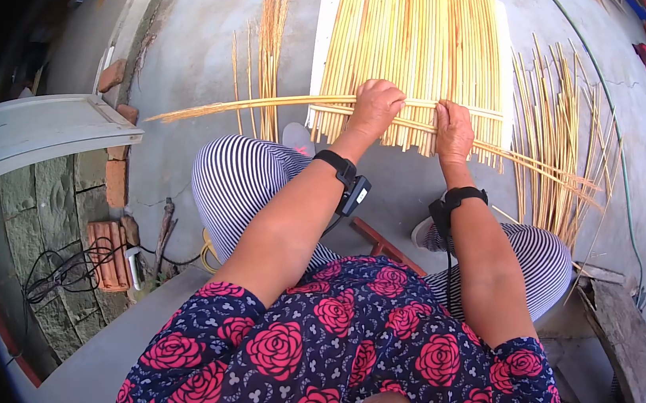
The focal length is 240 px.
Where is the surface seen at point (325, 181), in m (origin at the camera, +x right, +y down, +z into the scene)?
(0.003, -0.027, 0.323)

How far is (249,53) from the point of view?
2.188ft

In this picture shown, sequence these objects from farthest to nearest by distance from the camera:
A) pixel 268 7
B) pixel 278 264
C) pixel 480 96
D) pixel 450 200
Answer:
pixel 268 7, pixel 480 96, pixel 450 200, pixel 278 264

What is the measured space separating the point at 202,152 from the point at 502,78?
0.577m

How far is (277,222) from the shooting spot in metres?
0.279

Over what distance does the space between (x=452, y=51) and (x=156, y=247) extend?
1.211 m

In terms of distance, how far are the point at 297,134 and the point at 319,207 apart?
0.413 metres

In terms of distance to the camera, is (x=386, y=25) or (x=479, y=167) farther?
(x=479, y=167)

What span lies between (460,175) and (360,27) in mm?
348

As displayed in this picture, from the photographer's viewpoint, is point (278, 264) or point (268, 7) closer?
point (278, 264)

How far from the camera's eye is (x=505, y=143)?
0.399m

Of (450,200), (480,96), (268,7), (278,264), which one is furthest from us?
(268,7)

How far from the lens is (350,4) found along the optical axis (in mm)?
386

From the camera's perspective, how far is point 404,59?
40.0 centimetres

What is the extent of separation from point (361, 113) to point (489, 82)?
0.975 ft

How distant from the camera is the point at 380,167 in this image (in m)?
0.726

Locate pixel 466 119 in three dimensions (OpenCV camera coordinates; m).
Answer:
(0.244, -0.148, 0.353)

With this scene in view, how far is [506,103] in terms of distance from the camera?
1.238 feet

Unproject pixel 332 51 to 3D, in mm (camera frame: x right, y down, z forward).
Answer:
(12, -301, 422)

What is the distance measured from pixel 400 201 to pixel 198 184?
57.0 centimetres

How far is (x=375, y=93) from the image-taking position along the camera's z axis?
36.8cm

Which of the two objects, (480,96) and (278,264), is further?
(480,96)

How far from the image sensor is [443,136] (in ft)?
1.224
